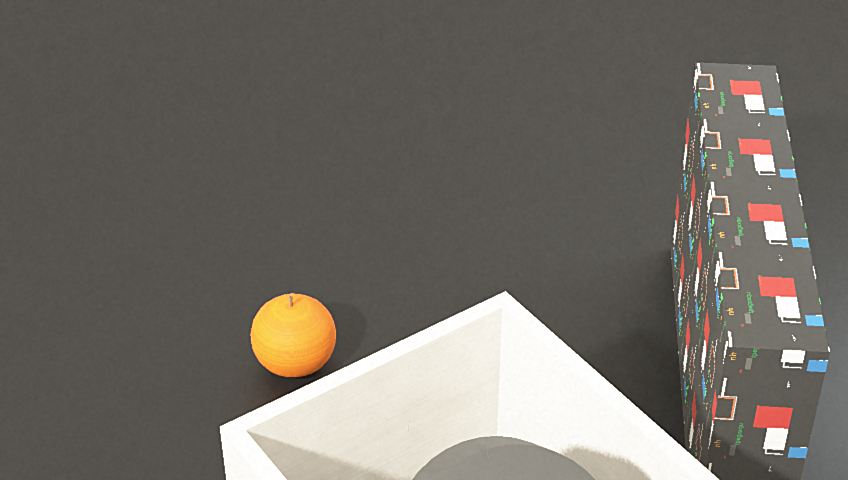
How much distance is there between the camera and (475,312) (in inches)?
35.75

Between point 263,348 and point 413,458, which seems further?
point 263,348

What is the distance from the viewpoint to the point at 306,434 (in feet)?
2.84

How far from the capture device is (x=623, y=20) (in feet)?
4.94

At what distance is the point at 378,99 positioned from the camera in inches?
54.90

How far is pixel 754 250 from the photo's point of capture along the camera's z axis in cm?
94.0

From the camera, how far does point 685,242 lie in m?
1.11

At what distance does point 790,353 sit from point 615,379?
0.810 ft

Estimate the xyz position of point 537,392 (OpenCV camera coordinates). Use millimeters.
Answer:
(69, 93, 915)

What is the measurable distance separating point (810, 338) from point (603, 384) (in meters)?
0.13

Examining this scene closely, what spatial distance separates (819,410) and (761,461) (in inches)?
6.63

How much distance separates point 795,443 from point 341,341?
1.204ft

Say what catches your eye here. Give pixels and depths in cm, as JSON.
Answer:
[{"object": "box", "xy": [744, 282], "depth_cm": 91.6}]

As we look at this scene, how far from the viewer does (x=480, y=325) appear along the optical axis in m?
0.91

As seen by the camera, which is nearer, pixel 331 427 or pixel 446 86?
pixel 331 427

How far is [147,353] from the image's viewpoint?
3.699 ft

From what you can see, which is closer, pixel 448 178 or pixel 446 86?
pixel 448 178

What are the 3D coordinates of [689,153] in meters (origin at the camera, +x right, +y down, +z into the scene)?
(0.198, -0.065, 1.118)
